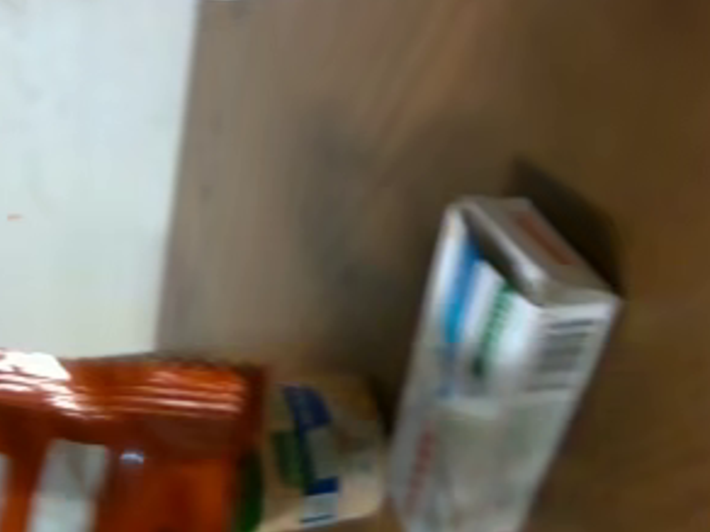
Is pixel x=438, y=402 set back farther from the camera than pixel x=380, y=436? True or false?
false
What distance is there between pixel x=438, y=402 and pixel x=402, y=42? Roughly is fine. Answer in a sentence.
The real-world distance between pixel x=438, y=402 and pixel x=402, y=42 is approximately 140 millimetres.
does pixel x=339, y=411 sit closer to the lens than pixel x=448, y=161 does
True or false?
false
What's the as-the-crow-flies distance from pixel x=339, y=411 to pixel x=30, y=161? Roughly is fine. Tell me briefly.
The straight-line distance between pixel x=339, y=411 and pixel x=30, y=161 is 530 millimetres.
Camera distance of pixel x=30, y=161? Roughly is fine. Tell me briefly.
Pixel x=30, y=161 lies at roughly 738 millimetres from the camera.
Give the depth of pixel x=402, y=42 relative to the camera. Roughly is fine. Tell me briefly.
Judging by eye, pixel x=402, y=42 is 303 millimetres from the camera.
Is pixel x=613, y=394 less than 400 millimetres out from the lens? True or false?
true
